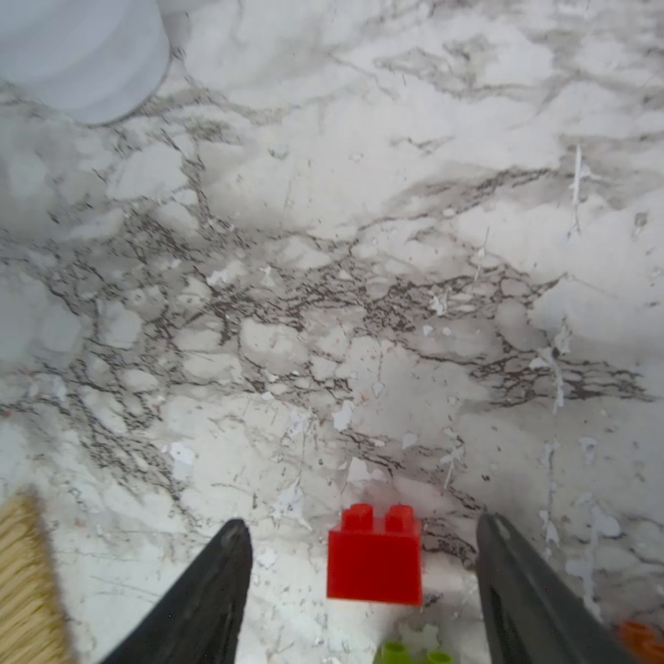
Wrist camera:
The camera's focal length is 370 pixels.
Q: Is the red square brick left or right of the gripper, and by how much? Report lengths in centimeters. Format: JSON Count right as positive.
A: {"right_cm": 0.6}
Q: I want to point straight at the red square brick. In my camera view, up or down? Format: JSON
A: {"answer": "down"}
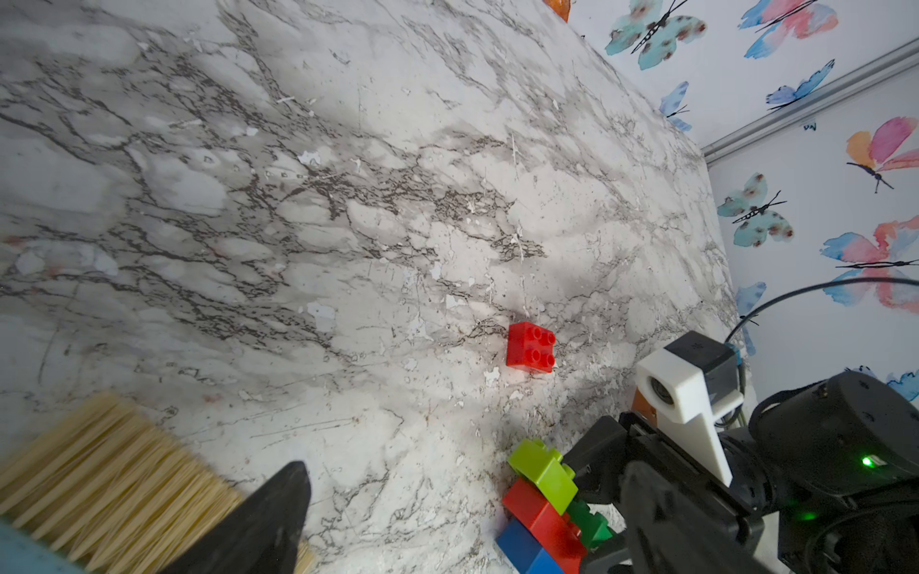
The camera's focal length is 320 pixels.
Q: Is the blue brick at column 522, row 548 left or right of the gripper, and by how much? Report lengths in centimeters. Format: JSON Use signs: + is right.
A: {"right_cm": 3.7}
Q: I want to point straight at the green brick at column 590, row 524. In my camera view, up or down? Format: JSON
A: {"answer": "down"}
